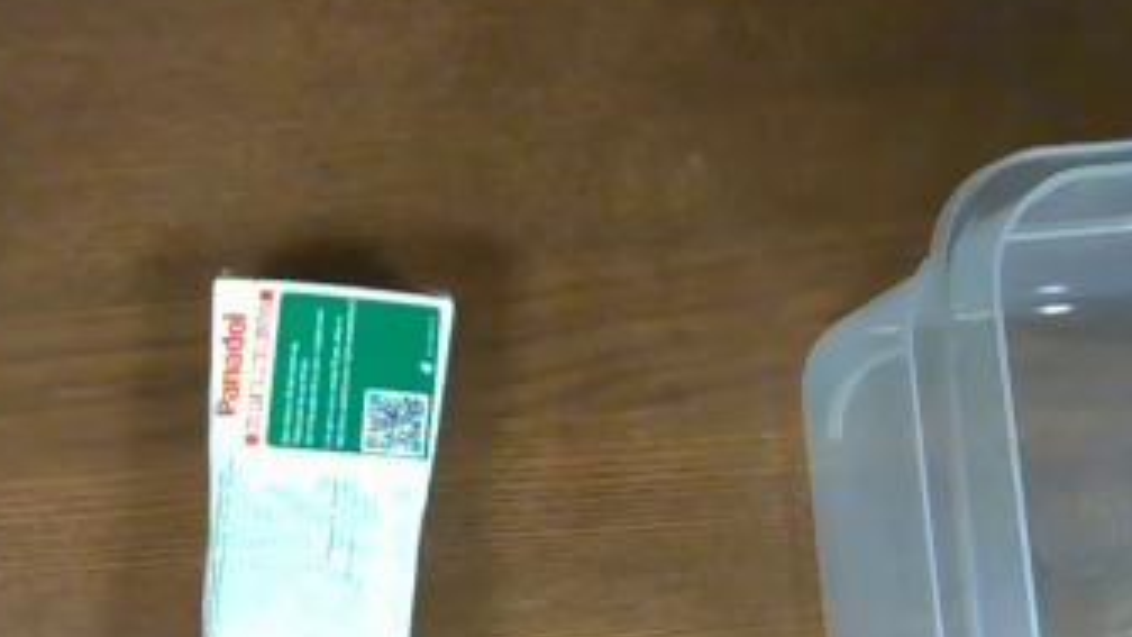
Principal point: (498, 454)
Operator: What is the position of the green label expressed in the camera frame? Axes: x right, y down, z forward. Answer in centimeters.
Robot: (-3.1, -2.3, 23.1)
